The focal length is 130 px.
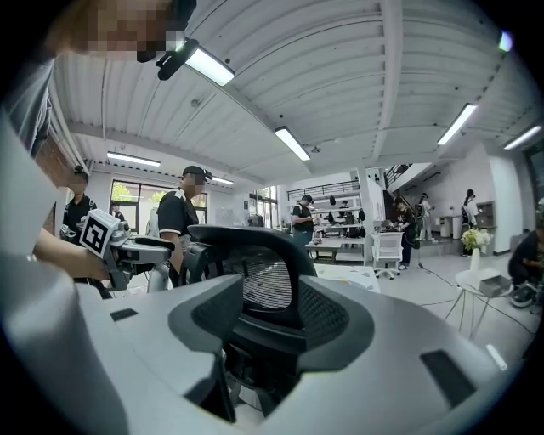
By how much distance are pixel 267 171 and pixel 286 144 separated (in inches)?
82.29

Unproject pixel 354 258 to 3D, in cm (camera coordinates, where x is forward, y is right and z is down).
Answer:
(288.1, 206.1, 111.9)

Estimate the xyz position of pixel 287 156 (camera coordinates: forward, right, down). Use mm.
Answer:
(3214, 377, -1548)

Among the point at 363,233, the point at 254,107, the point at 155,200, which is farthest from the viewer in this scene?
the point at 155,200

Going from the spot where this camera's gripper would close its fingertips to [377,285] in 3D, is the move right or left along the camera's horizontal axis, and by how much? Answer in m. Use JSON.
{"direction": "right", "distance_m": 0.586}

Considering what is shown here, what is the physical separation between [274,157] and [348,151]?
195.8cm

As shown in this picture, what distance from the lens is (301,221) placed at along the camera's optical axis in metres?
2.665

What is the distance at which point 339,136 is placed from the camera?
2.291m

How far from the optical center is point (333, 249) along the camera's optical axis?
2.314 metres

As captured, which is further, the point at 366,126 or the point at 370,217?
the point at 370,217

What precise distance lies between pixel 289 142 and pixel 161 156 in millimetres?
3105

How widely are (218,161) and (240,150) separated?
2.750 feet

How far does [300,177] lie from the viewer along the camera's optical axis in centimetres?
427.0

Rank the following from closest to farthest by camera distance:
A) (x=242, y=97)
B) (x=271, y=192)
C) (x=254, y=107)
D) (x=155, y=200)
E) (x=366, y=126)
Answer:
(x=242, y=97) → (x=254, y=107) → (x=366, y=126) → (x=155, y=200) → (x=271, y=192)

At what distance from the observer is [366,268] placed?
0.803 m

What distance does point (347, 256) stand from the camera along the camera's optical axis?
3.111 m

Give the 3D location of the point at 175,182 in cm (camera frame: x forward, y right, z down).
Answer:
(378.4, -342.9, -115.2)

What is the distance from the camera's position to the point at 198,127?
6.092ft

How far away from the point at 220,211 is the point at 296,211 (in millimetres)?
3415

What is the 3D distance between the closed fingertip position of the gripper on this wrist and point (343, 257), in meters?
3.643

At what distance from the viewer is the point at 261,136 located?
2338 mm

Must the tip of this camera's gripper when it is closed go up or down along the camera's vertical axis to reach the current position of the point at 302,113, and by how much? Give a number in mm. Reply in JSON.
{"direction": "up", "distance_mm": 1713}

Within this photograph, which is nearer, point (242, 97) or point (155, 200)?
point (242, 97)

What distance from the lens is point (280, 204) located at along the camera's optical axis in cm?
585.1

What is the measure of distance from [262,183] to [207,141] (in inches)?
102.18

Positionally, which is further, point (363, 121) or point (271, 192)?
point (271, 192)

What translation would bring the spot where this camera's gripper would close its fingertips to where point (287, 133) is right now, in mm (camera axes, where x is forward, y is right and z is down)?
(1682, 227, -1314)
